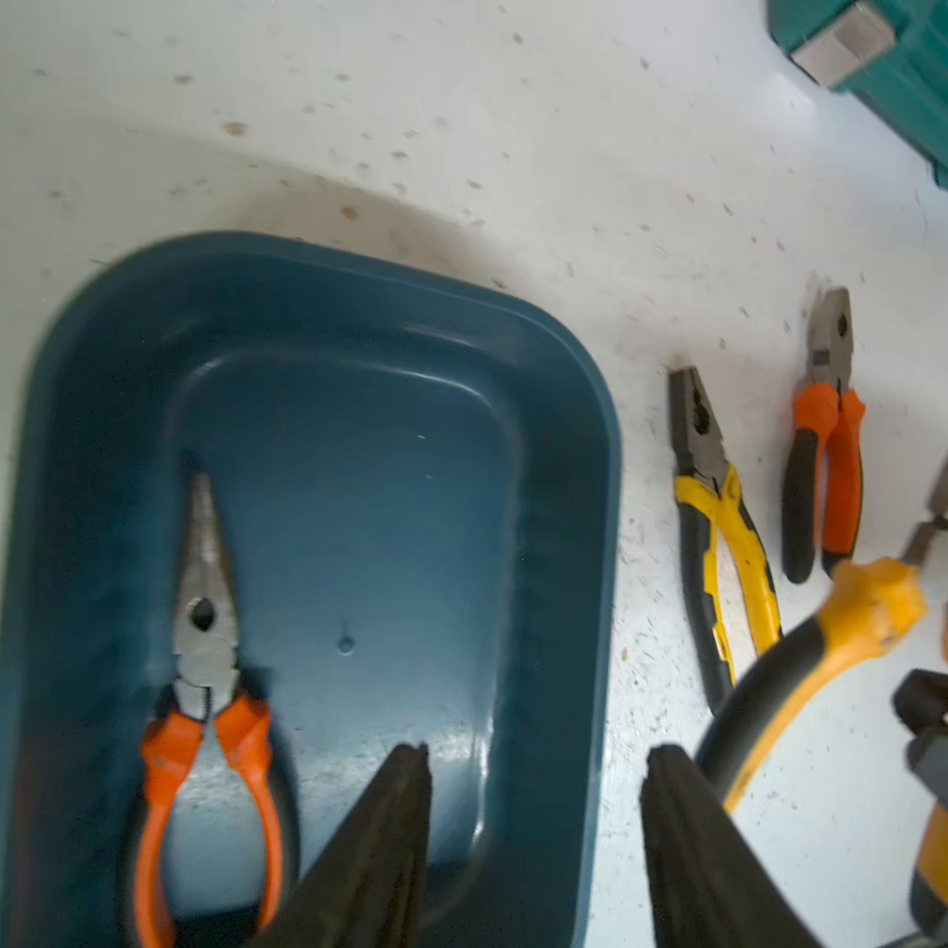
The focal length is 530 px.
(1) If something struck the shorter orange-and-black pliers at pixel (825, 475) on its left as seen in the photo, would the shorter orange-and-black pliers at pixel (825, 475) move toward the edge or the middle of the frame?
Solution: The edge
(2) Could the gripper sweep through the whole left half of the photo and hit the shorter orange-and-black pliers at pixel (825, 475)?
Solution: No
